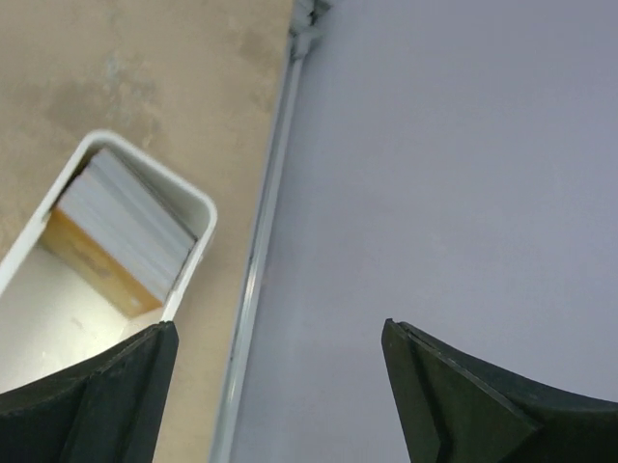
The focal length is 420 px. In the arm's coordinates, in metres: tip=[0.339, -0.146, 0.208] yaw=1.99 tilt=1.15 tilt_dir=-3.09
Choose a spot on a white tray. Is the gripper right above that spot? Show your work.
White tray: at (41, 323)
Going straight down, the gripper lands at: (104, 348)
Offset right in the picture: about -0.042 m
Offset up in the picture: about 0.016 m
Picture right, in the arm's axes = (cos(yaw), sin(yaw)) = (cos(1.99), sin(1.99)) = (-0.407, 0.913)
Picture up, in the arm's axes = (-sin(yaw), cos(yaw)) = (-0.913, -0.407)
Move = offset right * picture right + offset up * picture up = -0.042 * (-0.407, 0.913) + 0.016 * (-0.913, -0.407) = (0.002, -0.045) m
New position = tip + move = (0.339, -0.146) + (0.002, -0.045) = (0.341, -0.191) m
Length of the move = sqrt(0.002^2 + (-0.045)^2) = 0.045 m
Lined up (within 0.02 m)? 0.045 >= 0.02, so no
